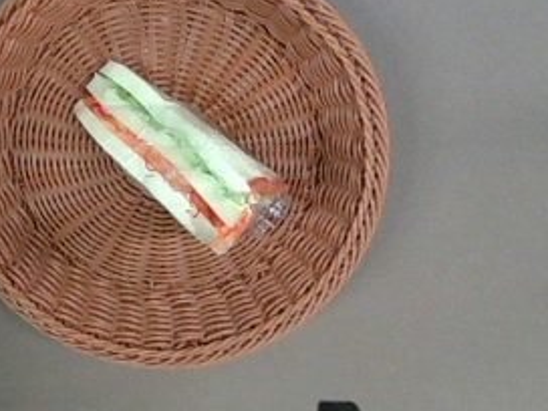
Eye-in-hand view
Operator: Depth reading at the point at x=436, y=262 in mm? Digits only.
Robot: 615
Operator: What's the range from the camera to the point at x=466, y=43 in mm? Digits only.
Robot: 563
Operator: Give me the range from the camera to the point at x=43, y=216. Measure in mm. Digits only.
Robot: 554
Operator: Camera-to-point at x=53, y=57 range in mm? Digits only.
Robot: 518
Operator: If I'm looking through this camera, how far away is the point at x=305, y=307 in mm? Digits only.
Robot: 553
